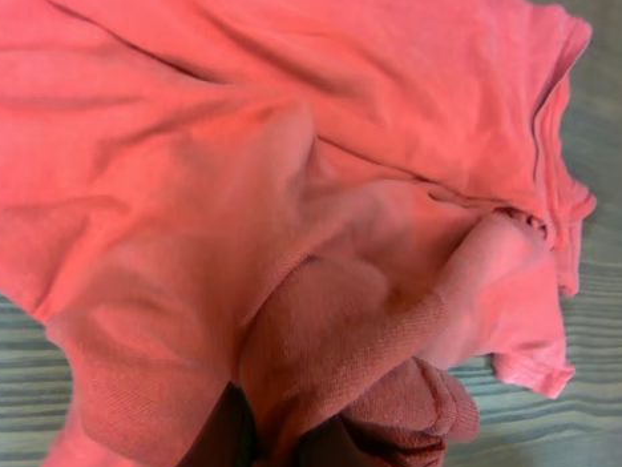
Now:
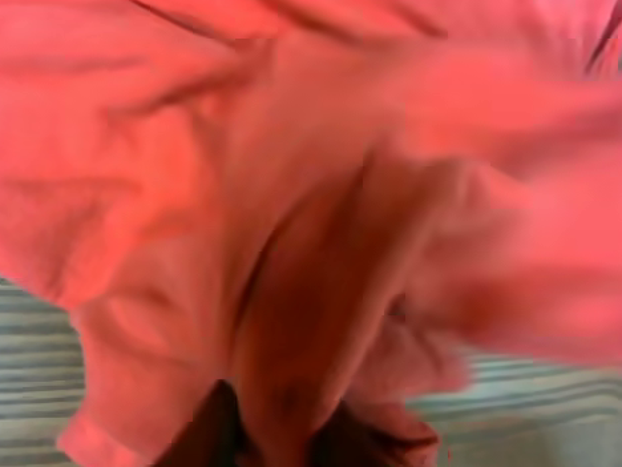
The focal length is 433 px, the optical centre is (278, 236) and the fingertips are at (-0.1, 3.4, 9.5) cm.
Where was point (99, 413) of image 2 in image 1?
[93, 423]
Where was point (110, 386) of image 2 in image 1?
[103, 395]
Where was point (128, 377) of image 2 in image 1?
[122, 384]
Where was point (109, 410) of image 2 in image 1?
[105, 419]
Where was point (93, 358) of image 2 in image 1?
[81, 368]
